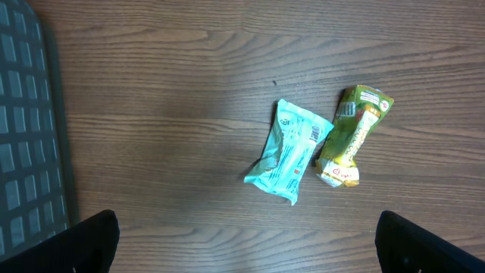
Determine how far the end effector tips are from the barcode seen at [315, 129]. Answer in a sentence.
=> The fingertips are 0.258 meters from the barcode seen at [315, 129].
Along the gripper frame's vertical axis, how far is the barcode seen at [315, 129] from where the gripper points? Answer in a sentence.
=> The up/down offset of the barcode seen at [315, 129] from the tool axis, in the gripper frame, is 0.063 meters down.
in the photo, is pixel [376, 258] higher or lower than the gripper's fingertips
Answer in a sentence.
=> Pixel [376, 258] is lower in the photo.
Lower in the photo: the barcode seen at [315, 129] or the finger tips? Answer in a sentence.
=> In the photo, the finger tips appear lower than the barcode seen at [315, 129].
